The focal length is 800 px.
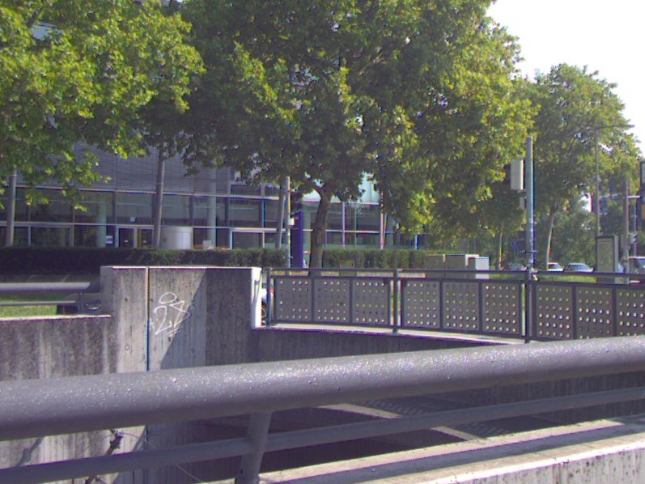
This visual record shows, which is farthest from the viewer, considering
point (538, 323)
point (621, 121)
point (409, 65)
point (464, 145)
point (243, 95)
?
point (621, 121)

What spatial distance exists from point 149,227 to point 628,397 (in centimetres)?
4252

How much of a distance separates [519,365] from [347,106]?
52.7 feet

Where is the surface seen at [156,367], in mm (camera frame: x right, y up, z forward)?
(-2231, -1613, 10539)

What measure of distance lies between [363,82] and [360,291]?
15.9m

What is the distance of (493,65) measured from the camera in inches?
1129

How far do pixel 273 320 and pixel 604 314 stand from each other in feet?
15.0

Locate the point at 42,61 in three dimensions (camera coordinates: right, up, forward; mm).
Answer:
(-6748, 4180, 18582)

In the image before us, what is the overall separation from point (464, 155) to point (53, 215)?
2628cm

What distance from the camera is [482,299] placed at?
957cm

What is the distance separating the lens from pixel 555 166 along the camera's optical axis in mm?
59294

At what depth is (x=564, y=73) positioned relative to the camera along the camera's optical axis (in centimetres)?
6020

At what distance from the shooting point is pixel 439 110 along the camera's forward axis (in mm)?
26698

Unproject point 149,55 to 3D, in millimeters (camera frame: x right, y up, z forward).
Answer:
(-4930, 5095, 22249)

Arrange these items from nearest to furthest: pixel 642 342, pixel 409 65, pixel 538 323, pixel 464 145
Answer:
pixel 642 342, pixel 538 323, pixel 409 65, pixel 464 145

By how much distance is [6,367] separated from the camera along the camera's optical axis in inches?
367

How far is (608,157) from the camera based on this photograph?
2325 inches

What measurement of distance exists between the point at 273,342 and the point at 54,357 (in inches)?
114

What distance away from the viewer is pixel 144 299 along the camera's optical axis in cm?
1042

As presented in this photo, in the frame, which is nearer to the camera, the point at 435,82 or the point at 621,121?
the point at 435,82

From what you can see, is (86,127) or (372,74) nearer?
(86,127)

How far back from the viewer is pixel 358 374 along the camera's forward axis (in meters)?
10.4

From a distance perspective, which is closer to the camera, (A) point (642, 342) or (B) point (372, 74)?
(A) point (642, 342)
